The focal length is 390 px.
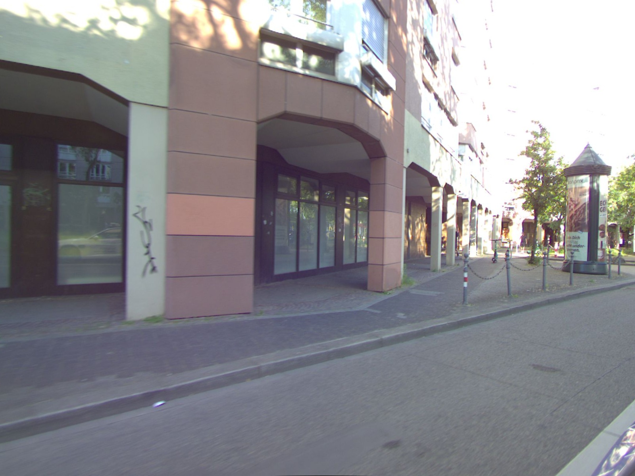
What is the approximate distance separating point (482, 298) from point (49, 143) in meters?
9.40

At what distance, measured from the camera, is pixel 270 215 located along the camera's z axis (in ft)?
32.3

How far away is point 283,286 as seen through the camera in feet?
31.3

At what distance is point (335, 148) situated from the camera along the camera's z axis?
9425mm

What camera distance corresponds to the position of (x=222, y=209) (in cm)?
631

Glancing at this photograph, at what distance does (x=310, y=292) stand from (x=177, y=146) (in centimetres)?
419

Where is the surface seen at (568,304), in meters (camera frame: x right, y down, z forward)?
(5.98, 1.52, 9.30)

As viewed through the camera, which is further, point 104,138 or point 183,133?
point 104,138

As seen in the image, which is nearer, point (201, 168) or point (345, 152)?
point (201, 168)

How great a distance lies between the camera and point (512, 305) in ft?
27.2

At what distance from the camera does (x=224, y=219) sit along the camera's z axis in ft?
20.8

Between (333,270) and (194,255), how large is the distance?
7303mm

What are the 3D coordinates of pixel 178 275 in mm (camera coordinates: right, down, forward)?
(-2100, 547, 6030)

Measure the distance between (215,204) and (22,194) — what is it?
407 centimetres

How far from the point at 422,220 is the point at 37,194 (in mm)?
18277

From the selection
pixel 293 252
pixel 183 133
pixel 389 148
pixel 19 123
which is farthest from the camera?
pixel 293 252

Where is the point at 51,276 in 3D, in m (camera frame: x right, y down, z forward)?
(-5.10, 0.71, 7.68)

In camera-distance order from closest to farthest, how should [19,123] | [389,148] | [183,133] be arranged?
[183,133] → [19,123] → [389,148]

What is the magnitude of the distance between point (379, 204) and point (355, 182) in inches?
212

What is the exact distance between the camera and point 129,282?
585cm

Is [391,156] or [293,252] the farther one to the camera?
[293,252]

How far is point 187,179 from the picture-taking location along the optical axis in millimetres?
6062

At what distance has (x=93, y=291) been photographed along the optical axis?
801cm
